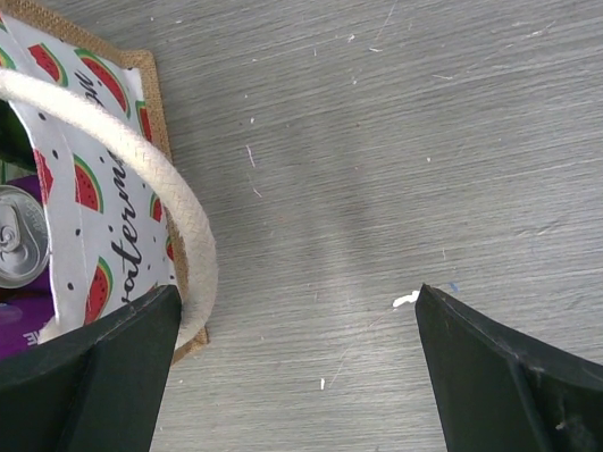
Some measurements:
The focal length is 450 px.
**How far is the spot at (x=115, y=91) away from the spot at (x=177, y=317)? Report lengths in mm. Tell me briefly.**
The distance is about 199 mm.

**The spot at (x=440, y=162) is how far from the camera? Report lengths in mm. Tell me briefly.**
293 mm.

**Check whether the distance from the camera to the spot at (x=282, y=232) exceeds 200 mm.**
yep

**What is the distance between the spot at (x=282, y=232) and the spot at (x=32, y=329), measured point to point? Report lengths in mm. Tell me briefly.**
It comes to 163 mm.

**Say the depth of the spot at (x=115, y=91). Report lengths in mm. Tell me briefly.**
About 288 mm from the camera.

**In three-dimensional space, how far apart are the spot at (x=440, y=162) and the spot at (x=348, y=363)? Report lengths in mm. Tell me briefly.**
153 mm

